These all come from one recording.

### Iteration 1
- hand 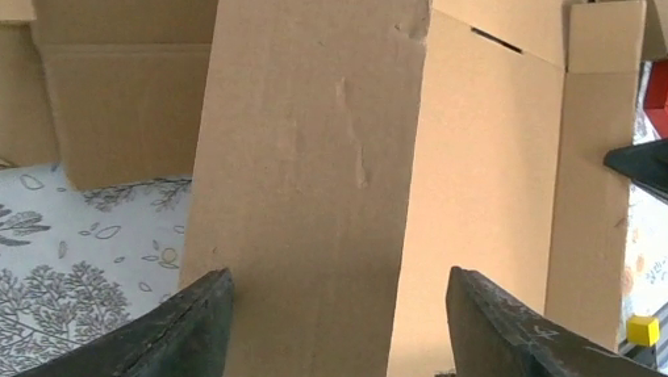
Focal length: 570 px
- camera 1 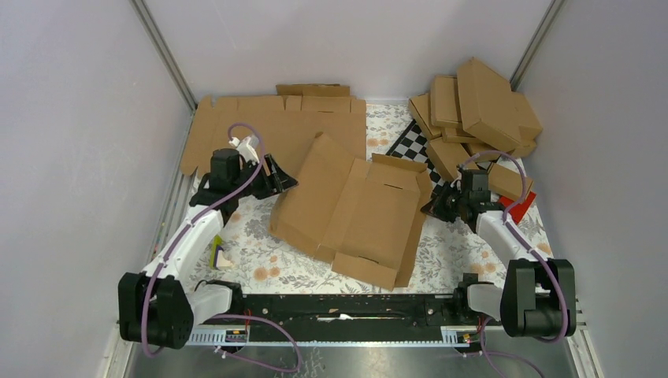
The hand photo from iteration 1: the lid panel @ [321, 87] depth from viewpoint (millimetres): 146

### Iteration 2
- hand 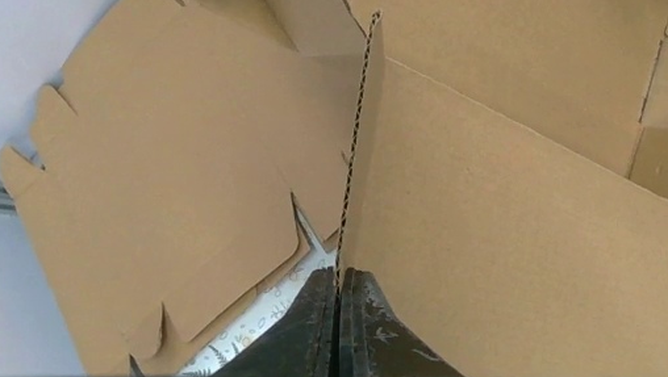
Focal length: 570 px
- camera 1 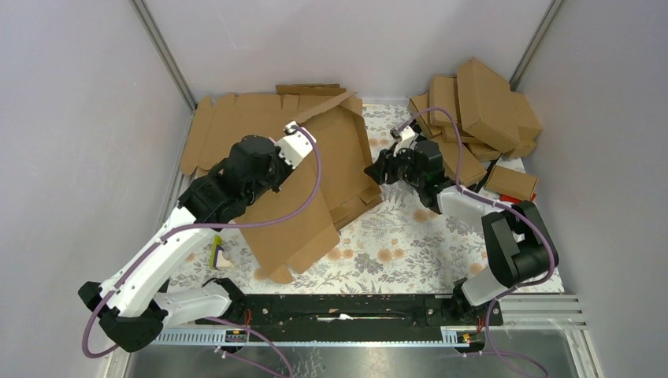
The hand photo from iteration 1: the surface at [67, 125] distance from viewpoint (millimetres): 247
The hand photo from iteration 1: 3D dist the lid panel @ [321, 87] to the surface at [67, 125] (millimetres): 149
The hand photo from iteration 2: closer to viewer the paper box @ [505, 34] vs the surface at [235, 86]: paper box @ [505, 34]
